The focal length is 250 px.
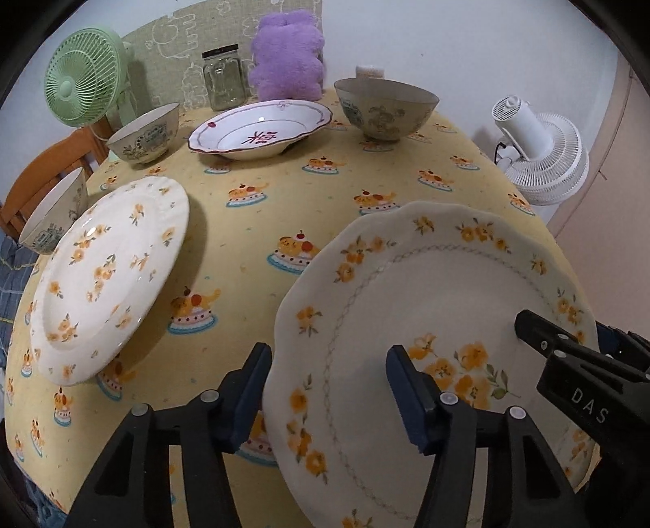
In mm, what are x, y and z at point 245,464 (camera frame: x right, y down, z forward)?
(-42, 93, 99)

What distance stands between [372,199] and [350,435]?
6.99 inches

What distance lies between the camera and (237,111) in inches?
11.14

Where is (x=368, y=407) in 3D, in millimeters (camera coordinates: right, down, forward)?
(20, 59, 109)

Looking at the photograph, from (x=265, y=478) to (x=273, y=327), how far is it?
0.283 ft

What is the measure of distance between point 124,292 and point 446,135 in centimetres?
43.8

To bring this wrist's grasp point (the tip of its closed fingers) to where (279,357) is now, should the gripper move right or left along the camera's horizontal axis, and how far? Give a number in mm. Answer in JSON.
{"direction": "left", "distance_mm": 19}

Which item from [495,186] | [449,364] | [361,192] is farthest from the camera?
[495,186]

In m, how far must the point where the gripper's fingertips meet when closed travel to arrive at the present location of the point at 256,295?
0.056

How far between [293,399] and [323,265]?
65 millimetres

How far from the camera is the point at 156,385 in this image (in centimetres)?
11.8

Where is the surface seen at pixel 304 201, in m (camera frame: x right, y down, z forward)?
(-0.019, -0.069, 0.201)

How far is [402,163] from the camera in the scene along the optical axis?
0.240 m

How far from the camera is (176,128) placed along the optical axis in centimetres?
25.7

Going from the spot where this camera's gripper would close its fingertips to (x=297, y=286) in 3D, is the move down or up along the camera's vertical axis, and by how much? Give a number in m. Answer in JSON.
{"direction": "up", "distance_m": 0.034}

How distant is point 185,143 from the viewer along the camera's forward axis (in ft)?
0.969

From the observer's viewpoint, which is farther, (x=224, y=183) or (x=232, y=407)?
(x=224, y=183)

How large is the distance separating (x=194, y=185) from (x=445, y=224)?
243mm

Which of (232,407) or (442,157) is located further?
(442,157)

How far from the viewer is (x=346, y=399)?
4.28 inches

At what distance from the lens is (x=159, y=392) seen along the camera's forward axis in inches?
4.56

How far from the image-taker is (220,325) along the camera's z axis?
14.1 centimetres

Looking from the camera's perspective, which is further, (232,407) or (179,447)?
(179,447)

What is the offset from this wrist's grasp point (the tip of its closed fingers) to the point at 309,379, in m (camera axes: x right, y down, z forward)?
(-0.007, 0.007, -0.027)

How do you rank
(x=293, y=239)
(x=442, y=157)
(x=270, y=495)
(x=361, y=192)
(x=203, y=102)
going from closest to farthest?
(x=270, y=495) → (x=293, y=239) → (x=361, y=192) → (x=442, y=157) → (x=203, y=102)

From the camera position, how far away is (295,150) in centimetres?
25.3

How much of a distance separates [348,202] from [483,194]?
152 mm
